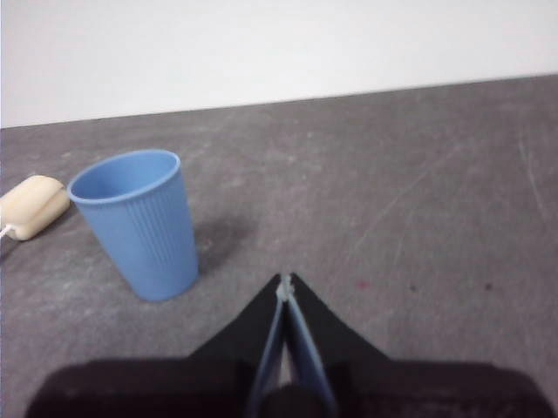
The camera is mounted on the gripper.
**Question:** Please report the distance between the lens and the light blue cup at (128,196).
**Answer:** 26.1 cm

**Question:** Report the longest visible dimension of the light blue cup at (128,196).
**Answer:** 11.9 cm

